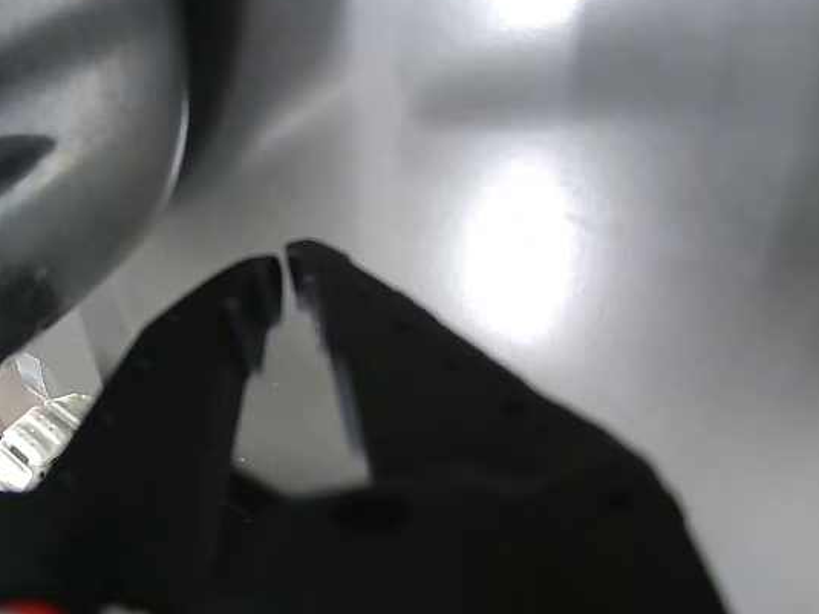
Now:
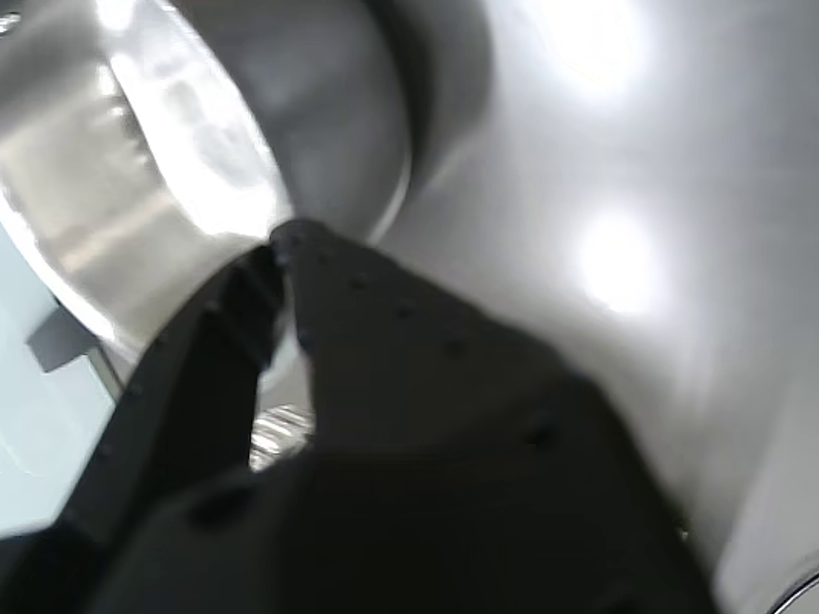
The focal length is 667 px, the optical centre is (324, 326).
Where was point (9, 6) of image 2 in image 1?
out of view
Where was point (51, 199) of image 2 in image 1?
out of view
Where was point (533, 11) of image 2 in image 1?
out of view
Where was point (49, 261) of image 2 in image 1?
out of view
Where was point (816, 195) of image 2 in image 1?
out of view
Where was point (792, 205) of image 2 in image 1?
out of view
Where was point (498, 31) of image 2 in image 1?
out of view
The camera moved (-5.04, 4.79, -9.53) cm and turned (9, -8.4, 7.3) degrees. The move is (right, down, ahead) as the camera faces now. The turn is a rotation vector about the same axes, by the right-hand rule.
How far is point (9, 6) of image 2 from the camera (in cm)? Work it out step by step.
Match in image 1: out of view, so can't triangulate
Depth by eye ≈ 24.1 cm
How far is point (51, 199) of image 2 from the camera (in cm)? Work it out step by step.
Match in image 1: out of view, so can't triangulate
Depth by eye ≈ 32.4 cm
